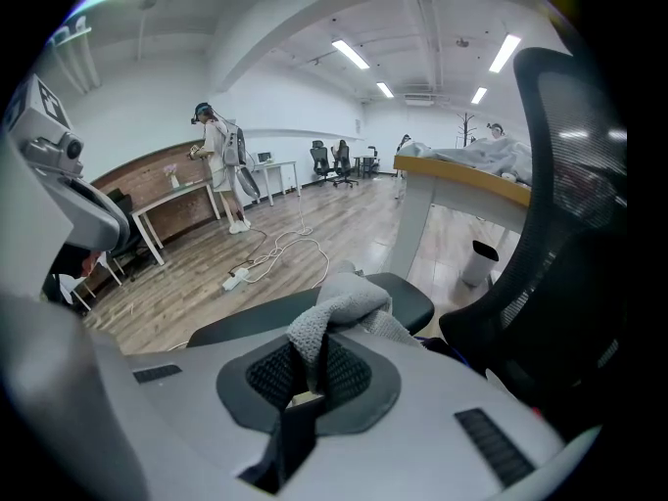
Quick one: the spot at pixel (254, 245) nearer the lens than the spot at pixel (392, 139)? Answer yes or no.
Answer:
yes
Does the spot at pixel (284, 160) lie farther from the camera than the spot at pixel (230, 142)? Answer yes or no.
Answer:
yes
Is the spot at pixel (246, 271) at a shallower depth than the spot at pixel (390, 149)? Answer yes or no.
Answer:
yes
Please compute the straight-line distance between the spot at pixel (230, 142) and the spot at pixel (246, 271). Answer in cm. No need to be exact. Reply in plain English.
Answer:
A string stretched from the spot at pixel (230, 142) to the spot at pixel (246, 271) would measure 133cm.
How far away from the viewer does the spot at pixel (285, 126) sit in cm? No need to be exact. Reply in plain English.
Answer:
The range from the camera to the spot at pixel (285, 126) is 258cm.
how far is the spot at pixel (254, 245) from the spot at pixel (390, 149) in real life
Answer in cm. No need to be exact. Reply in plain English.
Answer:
The spot at pixel (390, 149) and the spot at pixel (254, 245) are 553cm apart.
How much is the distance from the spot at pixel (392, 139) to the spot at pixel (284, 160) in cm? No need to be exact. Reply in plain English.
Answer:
The actual distance between the spot at pixel (392, 139) and the spot at pixel (284, 160) is close to 392cm.
